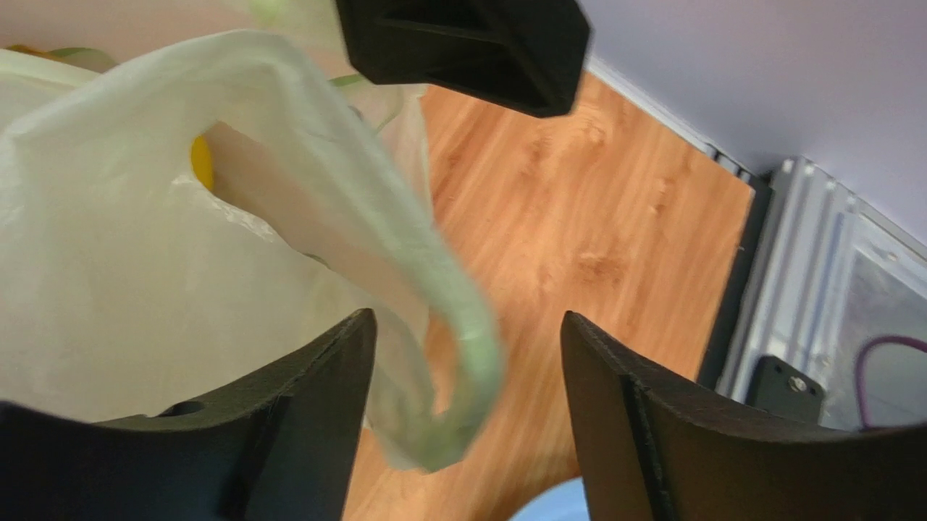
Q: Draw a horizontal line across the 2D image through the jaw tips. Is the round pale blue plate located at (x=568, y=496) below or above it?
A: below
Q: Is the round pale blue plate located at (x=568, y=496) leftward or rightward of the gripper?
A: right
